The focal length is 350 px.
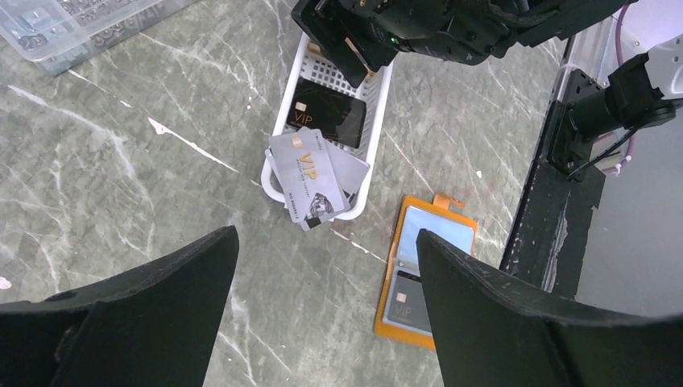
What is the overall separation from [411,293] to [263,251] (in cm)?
16.5

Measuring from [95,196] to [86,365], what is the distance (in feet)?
0.999

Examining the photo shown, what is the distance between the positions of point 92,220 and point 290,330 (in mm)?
206

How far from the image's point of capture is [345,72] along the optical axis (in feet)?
1.107

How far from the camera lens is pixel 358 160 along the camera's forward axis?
356 millimetres

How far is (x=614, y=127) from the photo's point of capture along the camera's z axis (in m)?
0.496

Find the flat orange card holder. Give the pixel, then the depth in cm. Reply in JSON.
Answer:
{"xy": [385, 310], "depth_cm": 36.9}

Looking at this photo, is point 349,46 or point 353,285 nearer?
point 349,46

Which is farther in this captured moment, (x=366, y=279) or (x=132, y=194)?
(x=366, y=279)

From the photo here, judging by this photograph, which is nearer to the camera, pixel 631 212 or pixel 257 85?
pixel 257 85

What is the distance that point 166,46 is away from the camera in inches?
14.25

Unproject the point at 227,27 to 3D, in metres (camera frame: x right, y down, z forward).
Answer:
(-0.128, -0.189, 0.390)

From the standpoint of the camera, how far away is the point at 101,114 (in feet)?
1.071

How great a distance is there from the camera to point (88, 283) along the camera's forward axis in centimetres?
29.4

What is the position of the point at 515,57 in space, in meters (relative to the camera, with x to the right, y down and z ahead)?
(0.276, -0.218, 0.545)

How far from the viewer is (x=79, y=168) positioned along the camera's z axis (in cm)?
31.1

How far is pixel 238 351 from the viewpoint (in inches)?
12.62

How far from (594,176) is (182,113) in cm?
59.1
